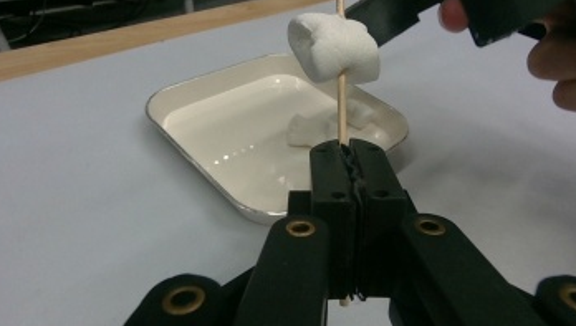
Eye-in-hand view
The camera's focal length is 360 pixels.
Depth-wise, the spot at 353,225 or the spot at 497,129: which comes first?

The spot at 353,225.

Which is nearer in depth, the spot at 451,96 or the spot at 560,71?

The spot at 560,71.

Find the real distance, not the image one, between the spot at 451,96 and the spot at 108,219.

29.8 cm.

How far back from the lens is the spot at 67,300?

17.3 cm.

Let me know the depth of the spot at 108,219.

20.8 cm.

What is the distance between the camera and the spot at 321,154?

9.9 cm.

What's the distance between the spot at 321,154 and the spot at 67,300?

14.9 cm.

